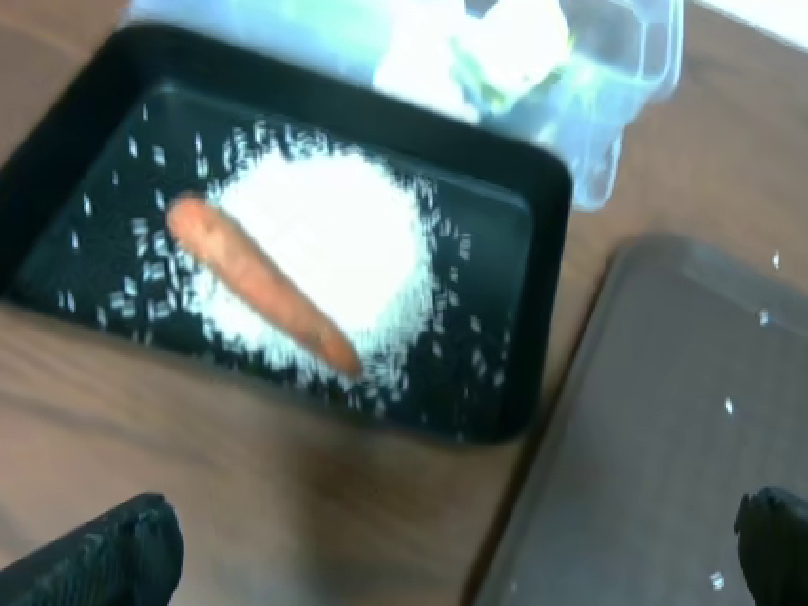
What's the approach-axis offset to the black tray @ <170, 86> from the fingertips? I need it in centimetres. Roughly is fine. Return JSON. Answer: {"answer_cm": 33}
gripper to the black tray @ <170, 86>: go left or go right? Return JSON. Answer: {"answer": "left"}
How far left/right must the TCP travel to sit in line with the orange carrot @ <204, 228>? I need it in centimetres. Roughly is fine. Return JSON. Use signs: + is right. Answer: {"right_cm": -12}
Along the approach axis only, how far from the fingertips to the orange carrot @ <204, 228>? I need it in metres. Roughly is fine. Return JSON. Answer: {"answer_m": 0.22}
